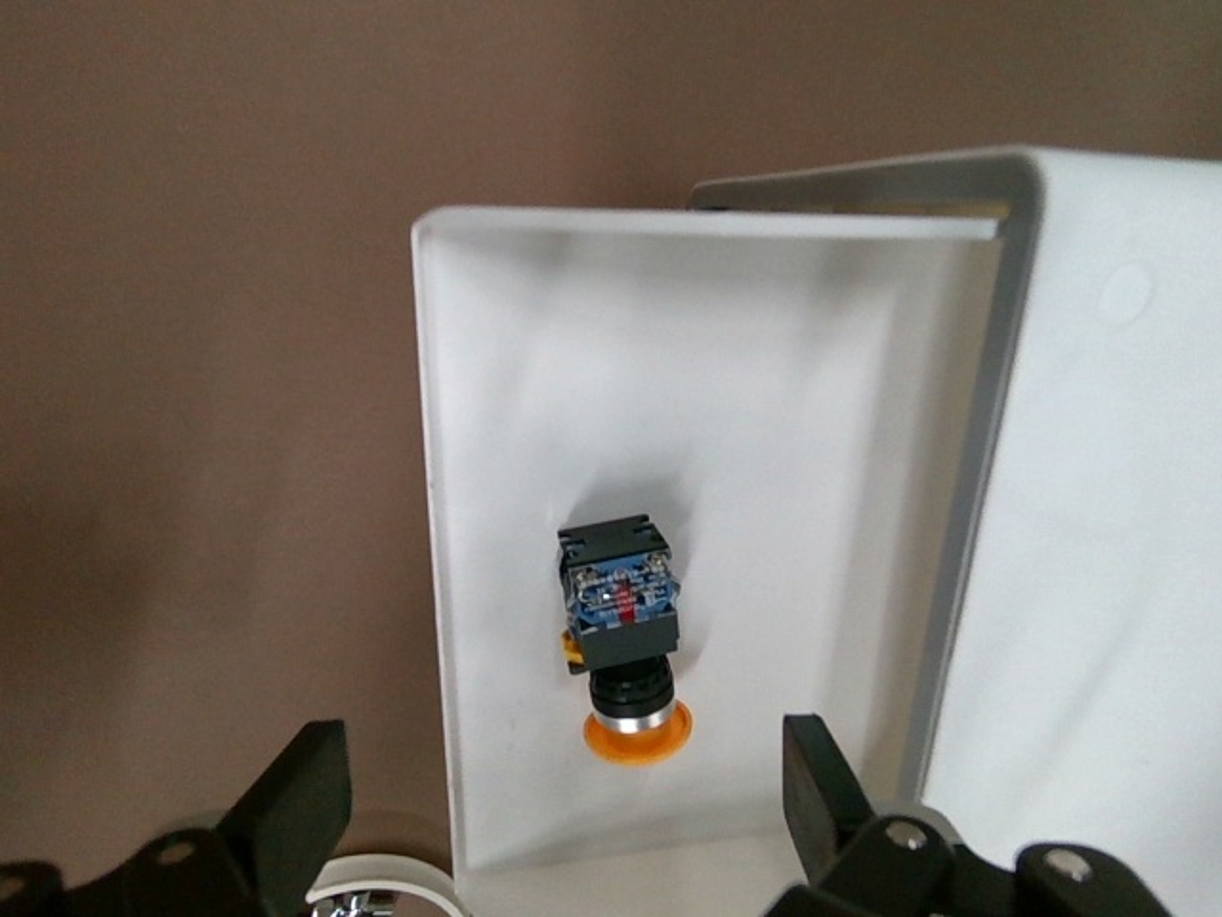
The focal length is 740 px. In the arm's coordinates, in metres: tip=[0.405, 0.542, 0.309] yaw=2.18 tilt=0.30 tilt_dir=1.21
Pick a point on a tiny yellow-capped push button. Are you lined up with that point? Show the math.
Tiny yellow-capped push button: at (619, 640)
Going straight down, the gripper lands at: (534, 549)
Offset right in the image ≈ 0.021 m
Offset up in the image ≈ -0.008 m
Image right, in the arm's axes = (cos(yaw), sin(yaw)) = (cos(2.18), sin(2.18)) = (-0.572, 0.820)
Image up, in the arm's axes = (-sin(yaw), cos(yaw)) = (-0.820, -0.572)
Move = offset right × image right + offset up × image up = 0.021 × (-0.572, 0.820) + (-0.008) × (-0.820, -0.572) = (-0.005, 0.022) m
Target = tip + move = (0.405, 0.542) + (-0.005, 0.022) = (0.400, 0.564) m
Distance to move = √((-0.005)² + 0.022²) = 0.023 m
Lined up (within 0.02 m)? 0.023 ≥ 0.02, so no
